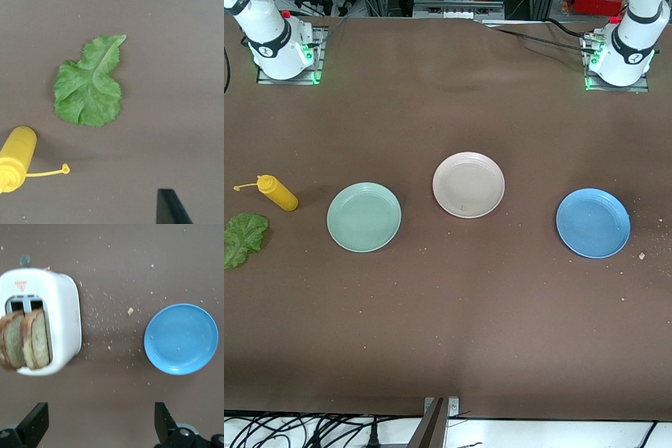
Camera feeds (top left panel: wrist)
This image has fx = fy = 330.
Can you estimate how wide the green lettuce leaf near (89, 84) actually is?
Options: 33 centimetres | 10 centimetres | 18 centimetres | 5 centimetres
10 centimetres
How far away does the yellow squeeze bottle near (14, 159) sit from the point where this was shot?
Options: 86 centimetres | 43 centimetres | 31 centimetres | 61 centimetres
43 centimetres
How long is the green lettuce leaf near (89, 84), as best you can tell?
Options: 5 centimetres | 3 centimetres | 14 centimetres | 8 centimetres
14 centimetres
